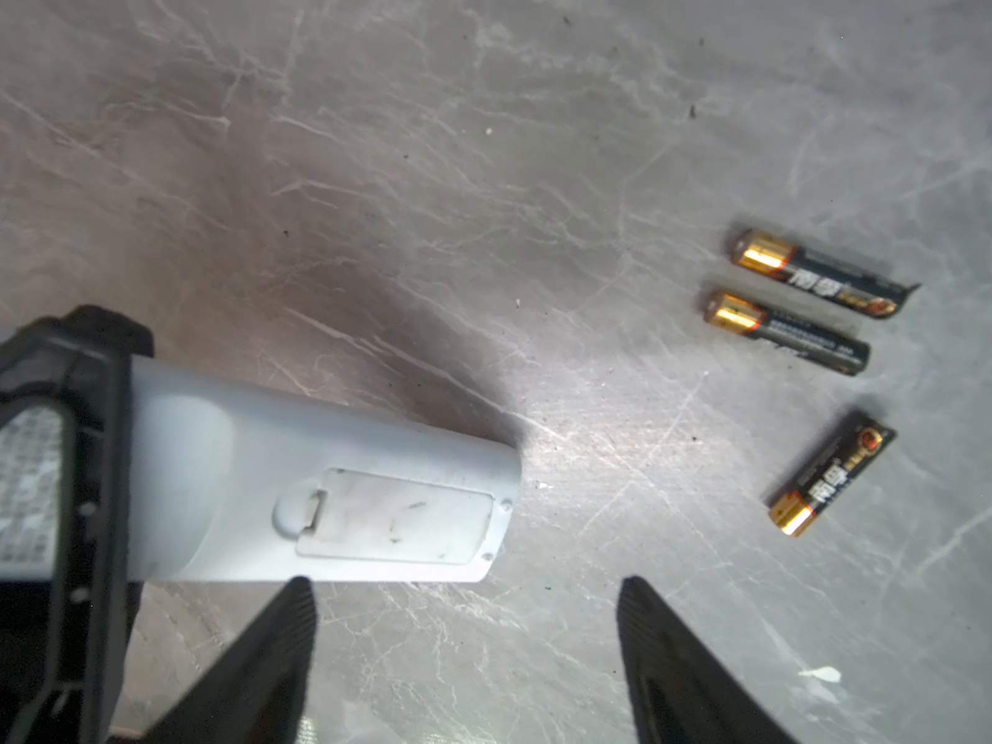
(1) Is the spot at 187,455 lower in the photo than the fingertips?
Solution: no
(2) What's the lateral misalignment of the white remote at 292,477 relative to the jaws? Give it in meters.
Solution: 0.046 meters left
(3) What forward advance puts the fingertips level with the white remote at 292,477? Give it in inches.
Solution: 1.0 inches
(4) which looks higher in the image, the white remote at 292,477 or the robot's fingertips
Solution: the white remote at 292,477
